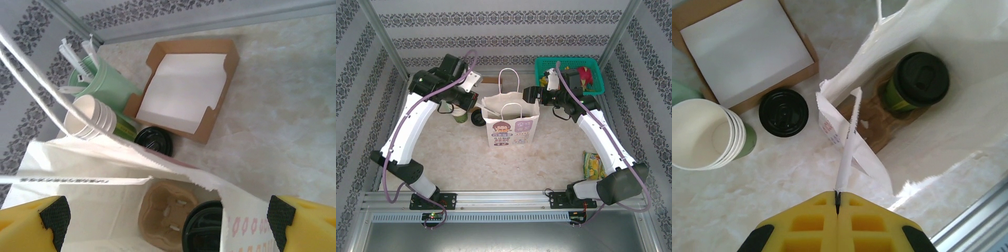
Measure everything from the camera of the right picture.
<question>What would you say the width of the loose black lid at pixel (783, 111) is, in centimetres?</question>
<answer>8.8 centimeters</answer>
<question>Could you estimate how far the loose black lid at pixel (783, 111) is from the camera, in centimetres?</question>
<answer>39.3 centimeters</answer>
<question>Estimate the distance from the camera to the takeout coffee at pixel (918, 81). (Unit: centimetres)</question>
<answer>31.0 centimeters</answer>
